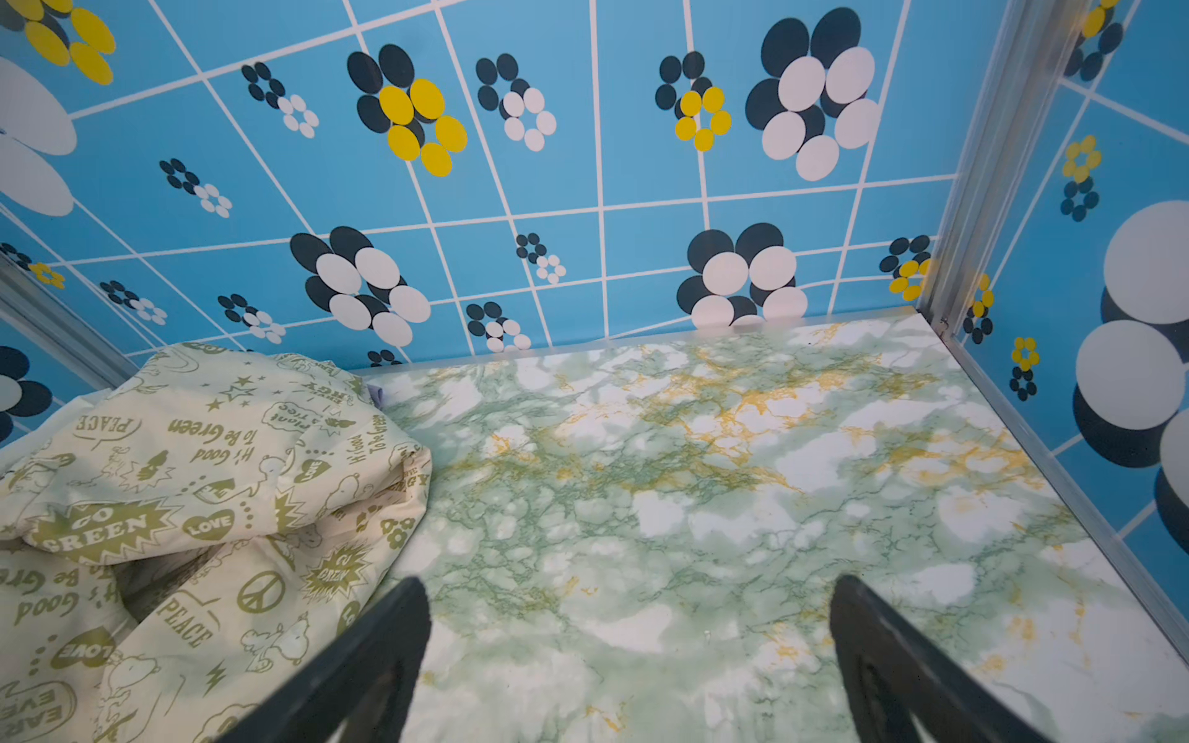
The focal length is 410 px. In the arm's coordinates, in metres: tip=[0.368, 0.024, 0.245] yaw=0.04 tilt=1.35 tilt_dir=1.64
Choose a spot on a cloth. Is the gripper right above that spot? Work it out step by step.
Cloth: at (212, 514)
Where the gripper would land: below the image
Error right in the image ≈ -0.349 m
Error up in the image ≈ 0.142 m
Image right, in the arm's axes = (cos(yaw), sin(yaw)) = (cos(0.04), sin(0.04)) = (0.999, 0.040)
Image up, in the arm's axes = (-sin(yaw), cos(yaw)) = (-0.040, 0.999)
Move = error right × image right + error up × image up = -0.349 × (0.999, 0.040) + 0.142 × (-0.040, 0.999) = (-0.354, 0.128) m
Goal = tip + move = (0.368, 0.024) + (-0.354, 0.128) = (0.014, 0.152) m
Length of the move = √((-0.354)² + 0.128²) = 0.376 m
Lined up (within 0.02 m)? 0.376 ≥ 0.02, so no
